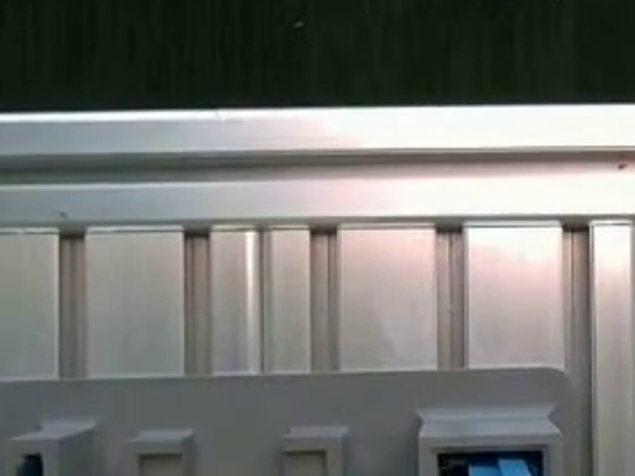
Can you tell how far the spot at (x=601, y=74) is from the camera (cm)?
Close to 108 centimeters.
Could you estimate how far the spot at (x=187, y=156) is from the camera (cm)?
Close to 29 centimeters.
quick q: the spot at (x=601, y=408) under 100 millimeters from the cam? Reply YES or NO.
NO.
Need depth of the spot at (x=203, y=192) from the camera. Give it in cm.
Estimated at 29 centimeters.
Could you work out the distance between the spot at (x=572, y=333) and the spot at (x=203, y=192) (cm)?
Just about 12 centimeters.
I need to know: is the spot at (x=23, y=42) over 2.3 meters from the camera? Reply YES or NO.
NO.
